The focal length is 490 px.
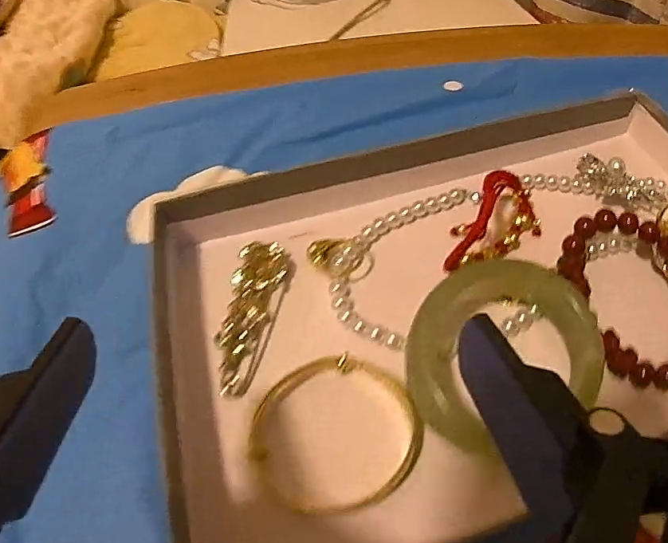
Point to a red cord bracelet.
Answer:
(493, 218)

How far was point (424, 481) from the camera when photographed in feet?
0.54

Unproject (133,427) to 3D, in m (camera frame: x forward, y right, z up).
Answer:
(0.181, -0.078, -0.066)

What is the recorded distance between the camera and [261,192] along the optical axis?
0.752 ft

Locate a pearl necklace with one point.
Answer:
[408,218]

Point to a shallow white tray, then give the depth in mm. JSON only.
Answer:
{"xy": [169, 271], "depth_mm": 213}

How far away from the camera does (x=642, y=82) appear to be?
0.31m

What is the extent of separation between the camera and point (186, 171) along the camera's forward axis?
0.891 ft

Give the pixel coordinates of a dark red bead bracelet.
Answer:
(622, 364)

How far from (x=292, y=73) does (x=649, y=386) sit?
301 mm

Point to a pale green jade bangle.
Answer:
(428,360)

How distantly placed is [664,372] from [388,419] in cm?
11.7

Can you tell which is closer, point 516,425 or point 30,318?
point 516,425

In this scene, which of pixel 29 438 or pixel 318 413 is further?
pixel 318 413

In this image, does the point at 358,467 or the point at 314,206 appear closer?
the point at 358,467

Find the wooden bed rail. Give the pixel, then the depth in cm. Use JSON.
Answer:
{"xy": [359, 48], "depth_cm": 35.5}

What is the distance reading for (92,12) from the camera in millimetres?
717

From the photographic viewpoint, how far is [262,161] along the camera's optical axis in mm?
274

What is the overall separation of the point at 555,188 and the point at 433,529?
0.594ft

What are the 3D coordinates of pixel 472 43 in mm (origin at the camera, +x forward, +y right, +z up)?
(349, 114, 175)

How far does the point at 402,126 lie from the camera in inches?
11.24

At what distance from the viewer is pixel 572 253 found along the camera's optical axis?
0.20m

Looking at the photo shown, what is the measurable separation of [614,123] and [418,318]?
19.7cm
